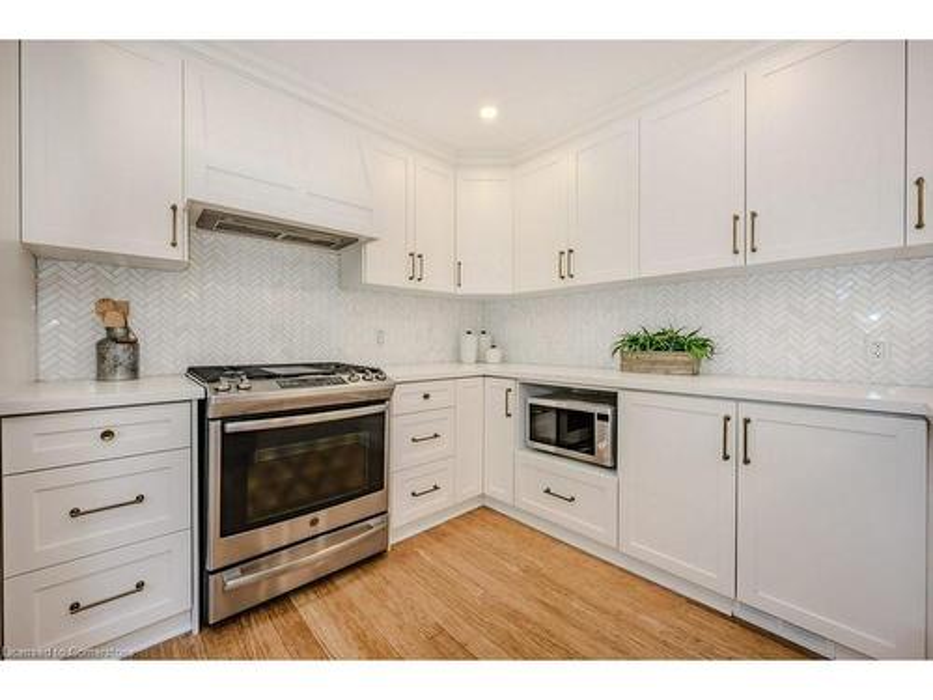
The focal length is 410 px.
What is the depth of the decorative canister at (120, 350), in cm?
171.7
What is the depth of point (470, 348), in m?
3.156
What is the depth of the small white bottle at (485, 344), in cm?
326.0
